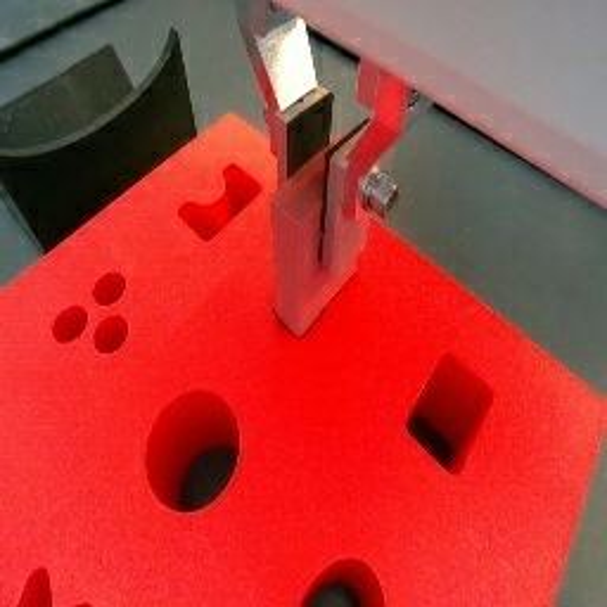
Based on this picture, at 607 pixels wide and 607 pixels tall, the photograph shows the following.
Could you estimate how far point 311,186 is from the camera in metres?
0.131

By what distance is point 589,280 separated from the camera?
237 mm

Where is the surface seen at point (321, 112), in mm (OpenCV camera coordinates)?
(9, -52, 133)

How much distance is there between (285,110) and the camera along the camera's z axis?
0.411 feet

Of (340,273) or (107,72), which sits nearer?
(340,273)

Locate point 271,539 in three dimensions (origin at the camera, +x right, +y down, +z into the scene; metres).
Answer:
(-0.008, 0.059, 0.124)

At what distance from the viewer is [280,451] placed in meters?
0.137

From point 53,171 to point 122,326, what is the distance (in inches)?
3.67

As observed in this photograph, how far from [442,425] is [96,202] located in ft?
0.733

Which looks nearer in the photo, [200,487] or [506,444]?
[506,444]

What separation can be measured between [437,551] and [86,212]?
23.2cm

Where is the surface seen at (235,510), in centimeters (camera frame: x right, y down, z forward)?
(-2.1, 5.3, 12.7)

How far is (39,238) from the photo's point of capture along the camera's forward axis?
0.219 meters

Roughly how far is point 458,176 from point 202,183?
0.192 meters

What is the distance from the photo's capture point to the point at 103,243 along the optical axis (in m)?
0.181

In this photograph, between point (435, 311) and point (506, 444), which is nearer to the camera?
point (506, 444)

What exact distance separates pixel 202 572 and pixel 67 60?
379 mm

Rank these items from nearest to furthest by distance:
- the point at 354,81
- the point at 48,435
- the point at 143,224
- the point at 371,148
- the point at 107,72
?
1. the point at 371,148
2. the point at 48,435
3. the point at 143,224
4. the point at 107,72
5. the point at 354,81

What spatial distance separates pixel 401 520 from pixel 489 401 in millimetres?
55

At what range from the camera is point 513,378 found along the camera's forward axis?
152 millimetres

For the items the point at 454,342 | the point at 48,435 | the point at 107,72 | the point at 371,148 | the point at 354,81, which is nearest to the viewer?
the point at 371,148

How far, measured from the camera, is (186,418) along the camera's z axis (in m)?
0.154

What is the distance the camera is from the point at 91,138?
0.212 metres
